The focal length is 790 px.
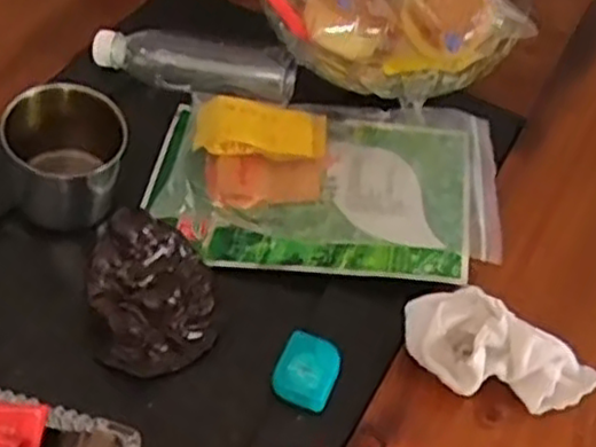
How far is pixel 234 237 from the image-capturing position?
0.621 metres

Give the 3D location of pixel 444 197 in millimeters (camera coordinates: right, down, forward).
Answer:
(114, -20, 616)

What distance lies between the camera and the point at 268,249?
0.615 metres

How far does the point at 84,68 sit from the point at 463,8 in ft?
1.117

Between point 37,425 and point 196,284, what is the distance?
15.0 centimetres

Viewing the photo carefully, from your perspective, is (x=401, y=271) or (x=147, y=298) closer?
(x=147, y=298)

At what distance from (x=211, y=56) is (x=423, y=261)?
0.273 metres

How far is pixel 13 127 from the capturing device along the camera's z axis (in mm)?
609

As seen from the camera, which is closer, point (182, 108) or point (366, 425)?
point (366, 425)

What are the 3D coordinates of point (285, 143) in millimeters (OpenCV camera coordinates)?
(-10, -67, 672)

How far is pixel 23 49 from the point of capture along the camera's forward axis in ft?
2.378

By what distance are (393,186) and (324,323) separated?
5.09 inches

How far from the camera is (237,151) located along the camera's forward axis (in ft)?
2.161

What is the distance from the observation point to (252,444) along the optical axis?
53.1cm

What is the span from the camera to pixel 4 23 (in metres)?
0.801

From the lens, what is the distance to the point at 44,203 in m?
0.621

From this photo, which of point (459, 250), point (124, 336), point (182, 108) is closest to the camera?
point (124, 336)

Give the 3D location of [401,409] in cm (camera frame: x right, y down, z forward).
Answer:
(7.0, 12.7, 53.6)

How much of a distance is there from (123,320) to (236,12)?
41.4 centimetres

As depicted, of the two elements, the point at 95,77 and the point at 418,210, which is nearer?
the point at 418,210

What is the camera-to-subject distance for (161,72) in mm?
729

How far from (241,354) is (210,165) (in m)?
0.164

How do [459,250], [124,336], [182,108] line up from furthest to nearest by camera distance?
1. [182,108]
2. [459,250]
3. [124,336]
